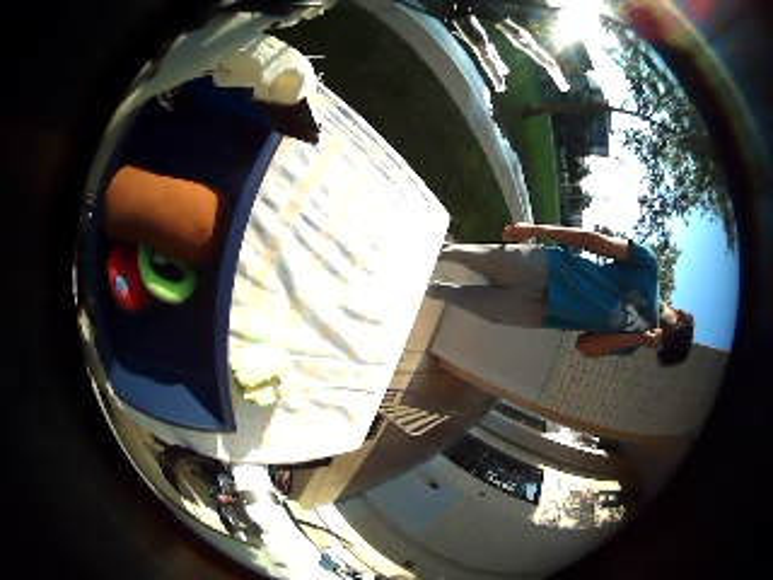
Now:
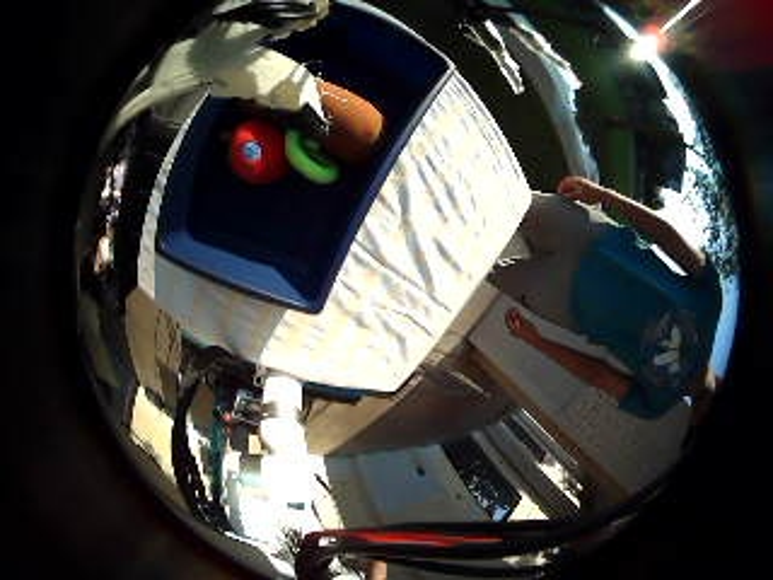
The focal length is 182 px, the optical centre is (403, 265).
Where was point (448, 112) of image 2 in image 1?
[323, 150]
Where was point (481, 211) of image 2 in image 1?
[389, 254]
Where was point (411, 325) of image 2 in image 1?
[346, 393]
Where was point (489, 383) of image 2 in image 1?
[463, 385]
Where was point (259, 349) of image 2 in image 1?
[213, 448]
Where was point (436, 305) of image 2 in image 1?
[365, 366]
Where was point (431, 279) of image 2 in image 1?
[349, 346]
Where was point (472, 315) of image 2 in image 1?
[425, 329]
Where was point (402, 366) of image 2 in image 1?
[355, 428]
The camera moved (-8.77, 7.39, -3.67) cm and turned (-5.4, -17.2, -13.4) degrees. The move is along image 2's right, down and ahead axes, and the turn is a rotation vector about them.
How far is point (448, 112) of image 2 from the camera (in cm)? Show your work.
Match in image 1: (323, 150)
Lens distortion: too large to triangulate
Depth ≈ 27.1 cm
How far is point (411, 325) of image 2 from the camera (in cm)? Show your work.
Match in image 1: (346, 393)
Lens distortion: too large to triangulate
Depth ≈ 40.7 cm
